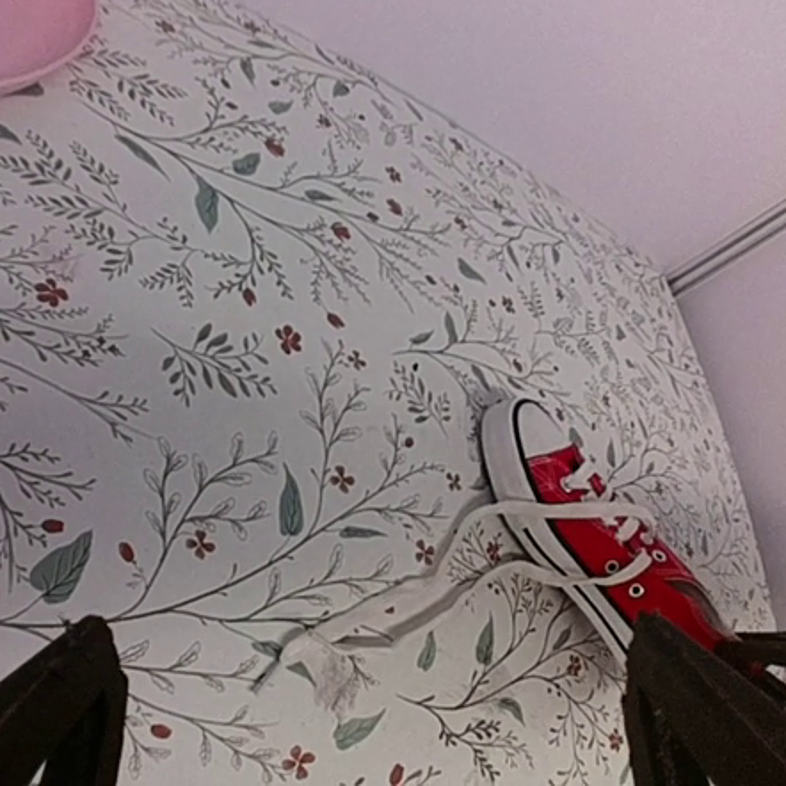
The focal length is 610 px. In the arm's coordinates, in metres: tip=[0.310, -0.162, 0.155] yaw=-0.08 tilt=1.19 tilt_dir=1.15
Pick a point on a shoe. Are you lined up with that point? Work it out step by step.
Shoe: pixel (532, 465)
Spot straight below the gripper: (116, 675)
Gap right in the picture ≈ 0.225 m
Gap up in the picture ≈ 0.143 m
Picture right, in the arm's axes = (cos(yaw), sin(yaw)) = (cos(-0.08), sin(-0.08)) = (0.997, -0.080)
Picture up, in the arm's axes = (-sin(yaw), cos(yaw)) = (0.080, 0.997)
Move = gap right × picture right + gap up × picture up = 0.225 × (0.997, -0.080) + 0.143 × (0.080, 0.997) = (0.236, 0.125) m
Target = tip + move = (0.310, -0.162) + (0.236, 0.125) = (0.546, -0.037) m
Distance to move = √(0.236² + 0.125²) = 0.267 m
Lined up (within 0.02 m)? 0.267 ≥ 0.02, so no
